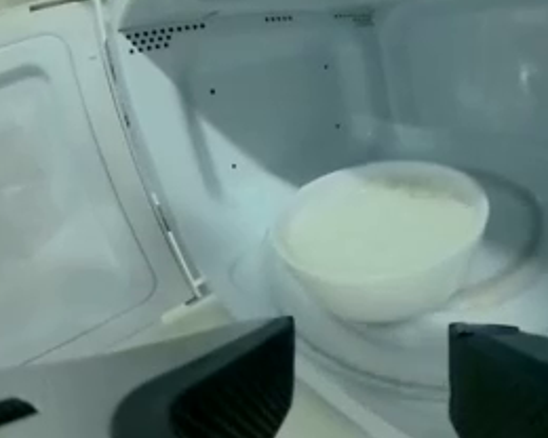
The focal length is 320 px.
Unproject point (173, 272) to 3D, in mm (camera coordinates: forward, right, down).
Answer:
(262, -80, 43)

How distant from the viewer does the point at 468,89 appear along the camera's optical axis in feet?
0.817

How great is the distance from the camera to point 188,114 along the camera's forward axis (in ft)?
0.774

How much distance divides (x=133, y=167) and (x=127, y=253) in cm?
6.3

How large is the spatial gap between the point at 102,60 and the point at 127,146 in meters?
0.061

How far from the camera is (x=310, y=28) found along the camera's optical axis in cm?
27.1

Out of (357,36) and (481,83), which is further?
(357,36)

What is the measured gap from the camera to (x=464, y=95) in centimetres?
25.5

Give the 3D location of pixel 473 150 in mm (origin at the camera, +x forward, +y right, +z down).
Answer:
(265, 194, -65)

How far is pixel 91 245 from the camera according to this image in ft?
0.759

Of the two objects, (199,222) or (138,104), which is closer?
(138,104)

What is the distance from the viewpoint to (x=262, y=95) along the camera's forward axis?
0.274m

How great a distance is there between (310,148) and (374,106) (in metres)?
0.095

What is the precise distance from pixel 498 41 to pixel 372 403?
11.49 inches

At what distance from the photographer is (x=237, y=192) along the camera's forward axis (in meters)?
0.278

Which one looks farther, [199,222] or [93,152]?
[199,222]

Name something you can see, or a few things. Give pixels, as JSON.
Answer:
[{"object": "bowl", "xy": [380, 241]}]

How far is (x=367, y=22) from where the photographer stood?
0.292 m
